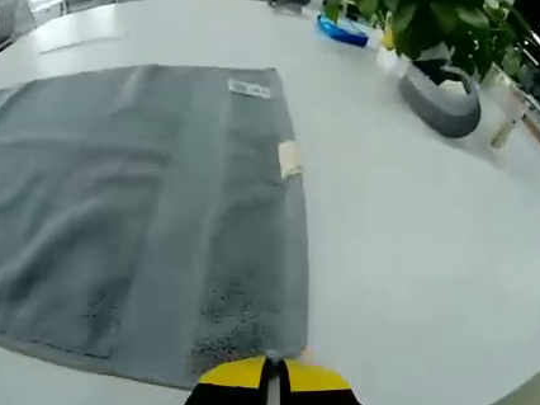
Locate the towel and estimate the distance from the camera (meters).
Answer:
[107, 213], 0.155 meters

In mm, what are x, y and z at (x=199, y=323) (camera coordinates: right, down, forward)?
(-36, 60, 123)

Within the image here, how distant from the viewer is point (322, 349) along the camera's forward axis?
127mm

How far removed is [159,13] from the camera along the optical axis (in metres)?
0.556

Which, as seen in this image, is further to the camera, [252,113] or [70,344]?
[252,113]

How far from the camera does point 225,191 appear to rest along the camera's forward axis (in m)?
0.184

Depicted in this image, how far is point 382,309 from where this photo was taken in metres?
0.148

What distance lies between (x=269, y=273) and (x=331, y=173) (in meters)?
0.107

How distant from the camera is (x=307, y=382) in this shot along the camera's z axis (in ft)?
0.262

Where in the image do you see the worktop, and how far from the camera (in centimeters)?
(450, 239), 19.9 centimeters

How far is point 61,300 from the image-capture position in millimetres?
112

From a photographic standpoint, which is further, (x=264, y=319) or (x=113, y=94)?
(x=113, y=94)

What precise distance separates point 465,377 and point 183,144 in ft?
0.929

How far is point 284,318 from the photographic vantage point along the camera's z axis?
0.133m

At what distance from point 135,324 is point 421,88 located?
43.5 centimetres

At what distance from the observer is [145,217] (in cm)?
15.8

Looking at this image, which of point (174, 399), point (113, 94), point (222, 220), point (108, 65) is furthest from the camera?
point (108, 65)

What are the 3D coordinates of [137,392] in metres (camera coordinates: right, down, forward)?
(-0.066, 0.091, 0.094)

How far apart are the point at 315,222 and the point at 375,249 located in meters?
0.048
